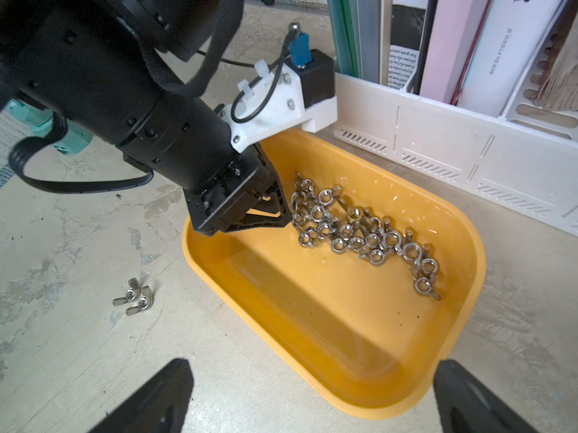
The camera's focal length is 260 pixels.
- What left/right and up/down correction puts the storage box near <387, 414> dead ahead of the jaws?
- 47mm to the right, 83mm down.
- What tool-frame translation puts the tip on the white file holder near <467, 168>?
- 148mm to the right, 24mm up, 187mm forward.
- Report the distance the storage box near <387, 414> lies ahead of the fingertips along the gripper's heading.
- 36mm.
